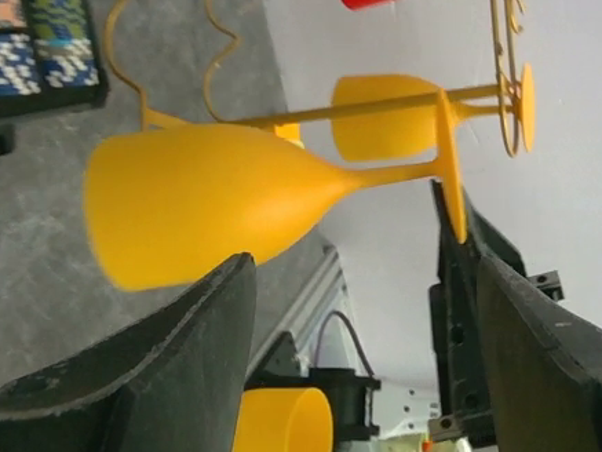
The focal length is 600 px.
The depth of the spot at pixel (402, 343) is 100.9 centimetres.
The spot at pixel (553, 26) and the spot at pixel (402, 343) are 56.2 centimetres apart.
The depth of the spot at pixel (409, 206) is 89.0 centimetres.
